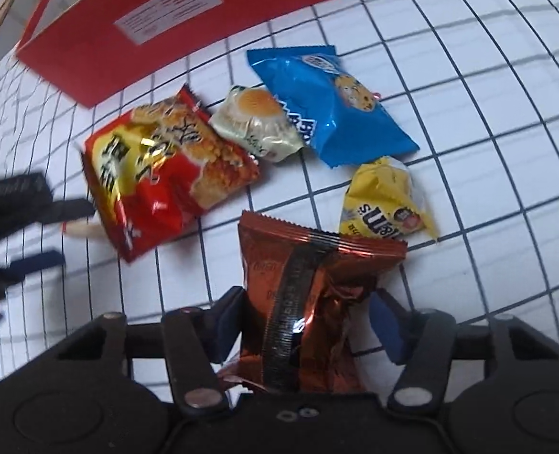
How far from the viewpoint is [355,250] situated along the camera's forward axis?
136 mm

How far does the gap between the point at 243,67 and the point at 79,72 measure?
15.6cm

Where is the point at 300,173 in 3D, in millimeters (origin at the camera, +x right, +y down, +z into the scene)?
(13, -33, 217)

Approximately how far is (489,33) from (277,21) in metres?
0.167

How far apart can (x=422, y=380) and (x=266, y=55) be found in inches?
7.16

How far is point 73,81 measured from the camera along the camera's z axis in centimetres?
27.2

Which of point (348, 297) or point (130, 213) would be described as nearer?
point (348, 297)

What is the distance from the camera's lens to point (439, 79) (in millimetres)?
199

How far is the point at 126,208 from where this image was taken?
0.626ft

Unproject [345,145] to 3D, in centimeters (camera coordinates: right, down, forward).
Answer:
(3.2, -4.0, 16.9)

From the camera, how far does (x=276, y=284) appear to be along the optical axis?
0.137 meters

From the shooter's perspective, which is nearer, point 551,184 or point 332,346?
point 332,346

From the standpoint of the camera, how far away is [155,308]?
232 millimetres

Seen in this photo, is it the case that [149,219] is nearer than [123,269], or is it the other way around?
[149,219]

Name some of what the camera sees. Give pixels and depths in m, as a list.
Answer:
- yellow candy bag (384, 201): 0.160 m
- crumpled copper-brown snack bag (312, 269): 0.131 m
- small bun pack (255, 125): 0.197 m
- blue cookie bag (331, 107): 0.168 m
- red-and-yellow bag (165, 169): 0.198 m

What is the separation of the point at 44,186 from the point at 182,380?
0.172 meters

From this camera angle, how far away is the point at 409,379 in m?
0.062

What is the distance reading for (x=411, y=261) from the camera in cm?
18.2
